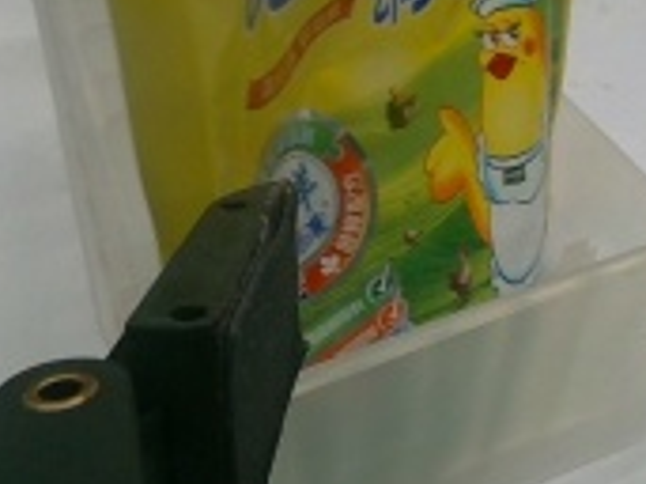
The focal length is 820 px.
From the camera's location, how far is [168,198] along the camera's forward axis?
0.112 m

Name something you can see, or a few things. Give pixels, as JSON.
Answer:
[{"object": "clear plastic bin", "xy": [459, 410]}]

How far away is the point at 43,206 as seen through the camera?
0.969ft

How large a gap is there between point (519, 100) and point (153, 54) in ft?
0.349

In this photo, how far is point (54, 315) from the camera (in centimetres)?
26.0

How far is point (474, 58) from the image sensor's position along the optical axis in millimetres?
187

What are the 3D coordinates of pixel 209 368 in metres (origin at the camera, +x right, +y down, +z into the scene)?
(-0.010, 0.011, 0.074)

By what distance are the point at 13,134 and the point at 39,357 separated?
11.2 cm

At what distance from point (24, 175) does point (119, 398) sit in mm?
256

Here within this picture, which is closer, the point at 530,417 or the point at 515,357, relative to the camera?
the point at 515,357

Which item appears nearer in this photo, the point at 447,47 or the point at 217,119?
the point at 217,119

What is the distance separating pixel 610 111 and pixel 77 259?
0.211 m

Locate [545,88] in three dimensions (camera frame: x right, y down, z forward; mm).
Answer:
(56, -39, 201)

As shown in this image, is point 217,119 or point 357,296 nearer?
point 217,119

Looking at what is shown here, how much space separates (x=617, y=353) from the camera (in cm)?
17.3

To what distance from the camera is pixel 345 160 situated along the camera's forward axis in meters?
0.167

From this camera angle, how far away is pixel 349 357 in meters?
0.140

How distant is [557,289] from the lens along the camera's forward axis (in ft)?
0.492
